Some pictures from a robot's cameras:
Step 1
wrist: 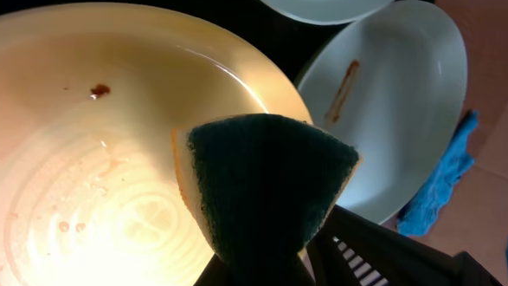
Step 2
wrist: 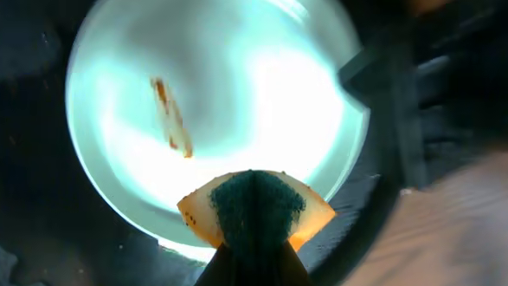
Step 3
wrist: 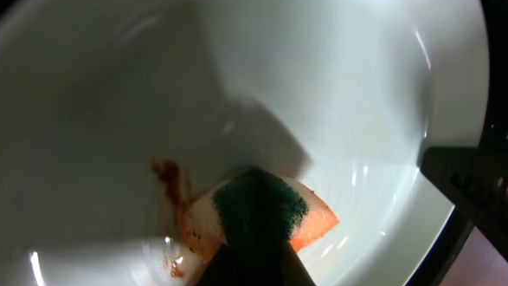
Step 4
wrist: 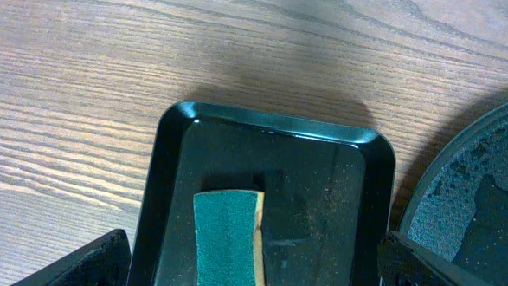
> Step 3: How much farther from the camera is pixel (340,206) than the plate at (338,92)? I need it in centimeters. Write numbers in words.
Three centimetres.
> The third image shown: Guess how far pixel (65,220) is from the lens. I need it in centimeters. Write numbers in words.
Eight centimetres.
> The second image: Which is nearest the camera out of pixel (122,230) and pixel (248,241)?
Pixel (248,241).
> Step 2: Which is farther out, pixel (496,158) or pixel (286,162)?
Pixel (496,158).
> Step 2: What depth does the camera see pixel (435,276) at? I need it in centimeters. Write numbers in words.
Thirty centimetres.
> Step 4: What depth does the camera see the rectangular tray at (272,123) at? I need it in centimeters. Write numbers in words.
Twenty-five centimetres.
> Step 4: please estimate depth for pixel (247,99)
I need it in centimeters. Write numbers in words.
Twenty-seven centimetres.
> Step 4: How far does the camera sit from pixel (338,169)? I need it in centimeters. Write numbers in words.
Twenty-five centimetres.
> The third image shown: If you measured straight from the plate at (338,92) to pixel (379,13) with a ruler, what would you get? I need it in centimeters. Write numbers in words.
Three centimetres.
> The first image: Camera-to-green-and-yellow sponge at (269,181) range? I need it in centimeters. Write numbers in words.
Seven centimetres.
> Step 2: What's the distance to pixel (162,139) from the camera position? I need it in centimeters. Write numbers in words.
Nineteen centimetres.
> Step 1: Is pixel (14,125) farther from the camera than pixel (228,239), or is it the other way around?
Pixel (14,125).
